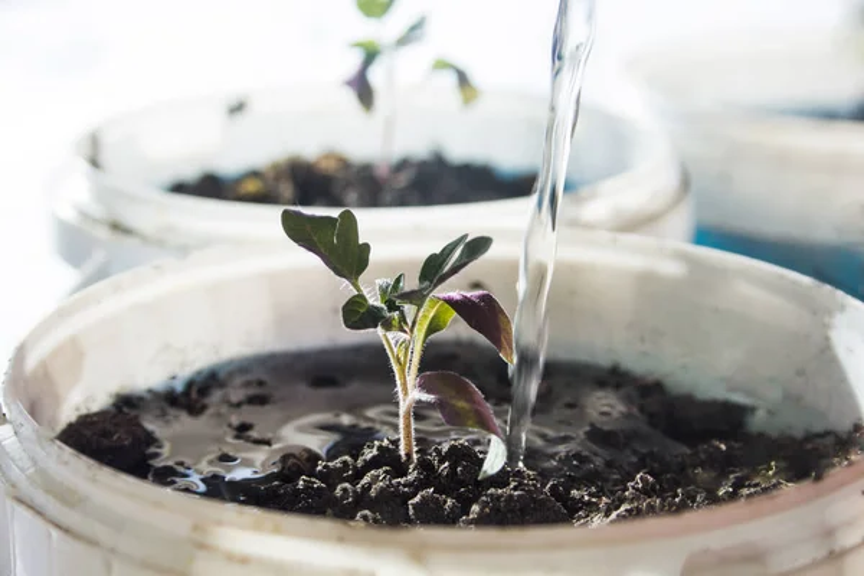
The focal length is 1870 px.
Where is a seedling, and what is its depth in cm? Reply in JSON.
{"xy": [415, 321], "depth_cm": 38.7}
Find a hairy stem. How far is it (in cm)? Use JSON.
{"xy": [402, 399], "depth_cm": 39.4}
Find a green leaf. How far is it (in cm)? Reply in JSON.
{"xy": [445, 267], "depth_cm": 38.3}
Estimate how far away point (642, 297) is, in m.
0.488
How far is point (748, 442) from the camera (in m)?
0.439
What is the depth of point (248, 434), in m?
0.436
